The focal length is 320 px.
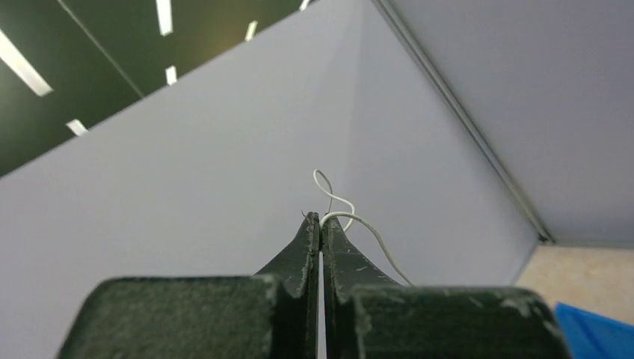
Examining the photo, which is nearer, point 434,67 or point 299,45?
point 299,45

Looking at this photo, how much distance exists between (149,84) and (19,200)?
2379mm

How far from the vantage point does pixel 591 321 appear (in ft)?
1.889

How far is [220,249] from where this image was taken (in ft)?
2.107

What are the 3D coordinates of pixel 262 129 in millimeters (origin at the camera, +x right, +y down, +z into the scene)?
(-133, -109, 712)

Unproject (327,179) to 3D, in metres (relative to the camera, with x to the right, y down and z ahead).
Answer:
(0.011, -0.001, 0.755)

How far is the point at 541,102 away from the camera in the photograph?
76.0cm

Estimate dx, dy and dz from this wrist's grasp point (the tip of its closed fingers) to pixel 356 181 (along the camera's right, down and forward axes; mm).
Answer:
(84, -15, 634)

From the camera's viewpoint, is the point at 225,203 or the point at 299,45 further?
the point at 299,45

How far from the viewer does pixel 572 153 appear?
0.782m

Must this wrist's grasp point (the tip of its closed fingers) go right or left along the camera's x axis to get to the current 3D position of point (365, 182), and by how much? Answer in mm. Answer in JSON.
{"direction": "right", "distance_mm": 107}

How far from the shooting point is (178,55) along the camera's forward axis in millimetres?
2575

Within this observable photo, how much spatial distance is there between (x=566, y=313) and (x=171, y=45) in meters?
2.767

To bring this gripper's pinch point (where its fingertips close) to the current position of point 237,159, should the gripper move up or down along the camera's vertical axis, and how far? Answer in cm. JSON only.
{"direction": "up", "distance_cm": 6.1}

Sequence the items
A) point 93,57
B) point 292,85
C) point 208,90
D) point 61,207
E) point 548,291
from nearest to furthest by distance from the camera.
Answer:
1. point 61,207
2. point 208,90
3. point 292,85
4. point 548,291
5. point 93,57

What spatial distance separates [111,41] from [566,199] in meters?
2.541

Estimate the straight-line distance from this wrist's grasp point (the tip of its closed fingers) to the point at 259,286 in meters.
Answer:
0.115

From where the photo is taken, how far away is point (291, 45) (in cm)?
76.9

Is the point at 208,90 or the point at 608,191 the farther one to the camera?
the point at 608,191

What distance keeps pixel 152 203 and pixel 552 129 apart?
36.09 inches

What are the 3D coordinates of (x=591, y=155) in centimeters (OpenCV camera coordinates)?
(63.4, -5.7, 75.3)

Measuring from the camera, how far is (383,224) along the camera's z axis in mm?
795

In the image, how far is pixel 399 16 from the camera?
888 mm

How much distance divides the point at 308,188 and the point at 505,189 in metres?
0.636

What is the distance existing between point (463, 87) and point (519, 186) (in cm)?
34.7

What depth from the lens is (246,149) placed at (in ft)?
2.269

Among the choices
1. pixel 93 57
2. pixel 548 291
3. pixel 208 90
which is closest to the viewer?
pixel 208 90
